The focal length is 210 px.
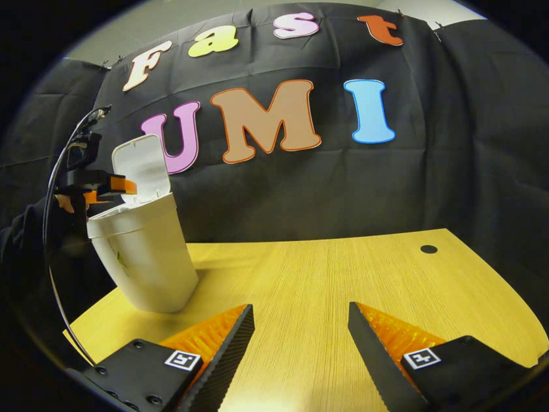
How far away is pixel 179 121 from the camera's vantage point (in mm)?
705

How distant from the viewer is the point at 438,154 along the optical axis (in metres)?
0.57

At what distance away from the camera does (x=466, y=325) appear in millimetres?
187

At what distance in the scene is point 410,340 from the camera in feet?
0.23

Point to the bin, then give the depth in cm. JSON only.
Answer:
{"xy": [143, 265], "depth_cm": 33.3}

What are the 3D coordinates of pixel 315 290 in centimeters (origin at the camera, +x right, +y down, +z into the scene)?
(8.2, 19.5, 40.3)

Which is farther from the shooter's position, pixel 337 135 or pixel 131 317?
pixel 337 135

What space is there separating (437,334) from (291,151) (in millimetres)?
663

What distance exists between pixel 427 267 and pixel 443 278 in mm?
64

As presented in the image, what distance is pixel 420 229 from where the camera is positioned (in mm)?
649

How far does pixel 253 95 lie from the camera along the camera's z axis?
64.1 centimetres

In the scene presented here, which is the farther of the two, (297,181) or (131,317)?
(297,181)

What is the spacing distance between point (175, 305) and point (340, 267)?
396mm

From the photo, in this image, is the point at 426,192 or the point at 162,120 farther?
the point at 162,120

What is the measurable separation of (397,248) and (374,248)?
69mm

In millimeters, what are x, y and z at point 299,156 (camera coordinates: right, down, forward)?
(77, -182, 671)

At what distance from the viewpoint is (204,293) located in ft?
1.46

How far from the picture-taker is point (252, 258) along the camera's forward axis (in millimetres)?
603
